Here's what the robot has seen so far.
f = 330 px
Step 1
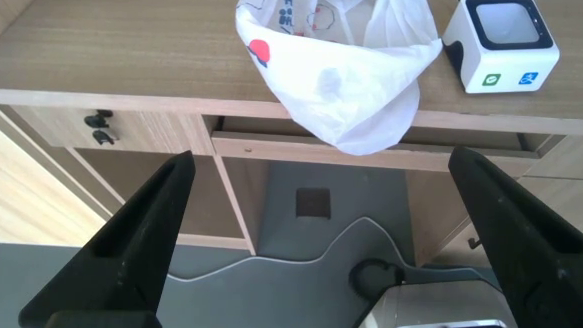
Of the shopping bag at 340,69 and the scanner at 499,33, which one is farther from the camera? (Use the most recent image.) The scanner
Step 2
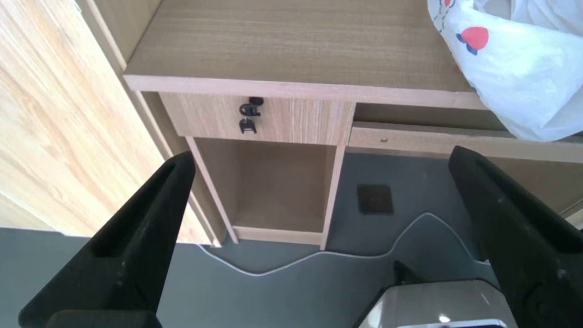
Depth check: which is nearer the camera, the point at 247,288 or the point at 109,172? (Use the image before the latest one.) The point at 109,172
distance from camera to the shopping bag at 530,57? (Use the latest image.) 34 centimetres
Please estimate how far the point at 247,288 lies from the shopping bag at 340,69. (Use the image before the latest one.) 82 centimetres
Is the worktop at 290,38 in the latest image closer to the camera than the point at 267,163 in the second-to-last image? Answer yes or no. Yes
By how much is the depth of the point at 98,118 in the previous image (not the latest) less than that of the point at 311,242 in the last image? 54 centimetres
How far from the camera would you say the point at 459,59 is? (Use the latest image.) 38 centimetres
